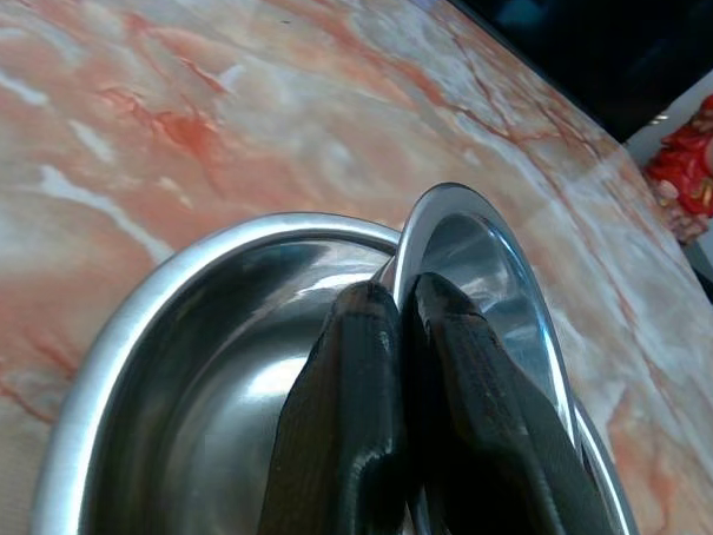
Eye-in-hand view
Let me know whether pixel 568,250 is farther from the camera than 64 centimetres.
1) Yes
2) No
2
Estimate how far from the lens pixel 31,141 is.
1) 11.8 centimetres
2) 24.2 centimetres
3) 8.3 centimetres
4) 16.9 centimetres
4
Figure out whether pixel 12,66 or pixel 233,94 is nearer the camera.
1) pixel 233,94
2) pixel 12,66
2
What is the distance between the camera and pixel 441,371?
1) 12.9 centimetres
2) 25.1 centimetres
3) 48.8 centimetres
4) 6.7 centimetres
4
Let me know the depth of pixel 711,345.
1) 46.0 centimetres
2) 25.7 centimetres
1
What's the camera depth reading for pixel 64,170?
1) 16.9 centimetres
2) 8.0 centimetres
1
